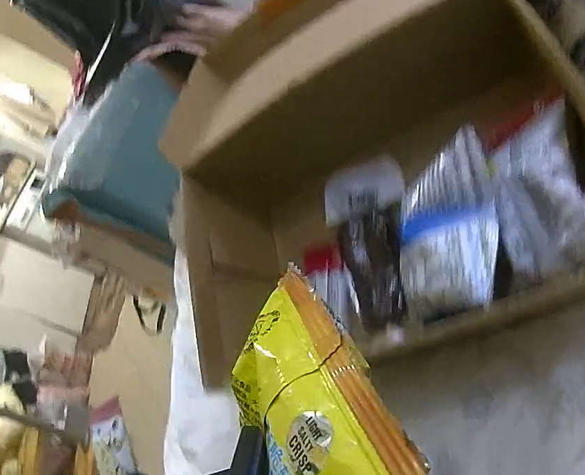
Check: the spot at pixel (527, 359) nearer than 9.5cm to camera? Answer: No.
